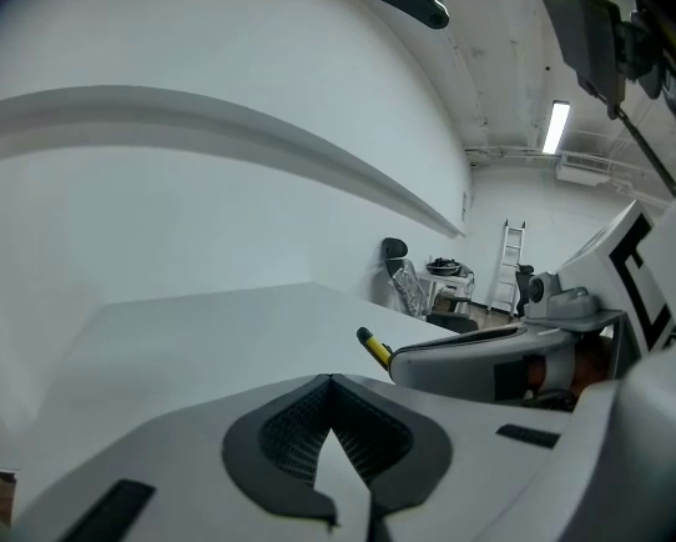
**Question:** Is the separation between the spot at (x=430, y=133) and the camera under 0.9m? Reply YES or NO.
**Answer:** NO

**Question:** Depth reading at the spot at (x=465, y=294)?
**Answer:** 1.96m

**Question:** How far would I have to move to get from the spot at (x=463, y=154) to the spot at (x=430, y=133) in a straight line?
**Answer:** 1.78m

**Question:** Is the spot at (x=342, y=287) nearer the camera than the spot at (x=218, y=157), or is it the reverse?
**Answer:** The spot at (x=218, y=157)

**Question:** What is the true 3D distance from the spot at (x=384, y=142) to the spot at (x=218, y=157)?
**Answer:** 1.01m

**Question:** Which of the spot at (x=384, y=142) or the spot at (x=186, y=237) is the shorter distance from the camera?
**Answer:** The spot at (x=186, y=237)

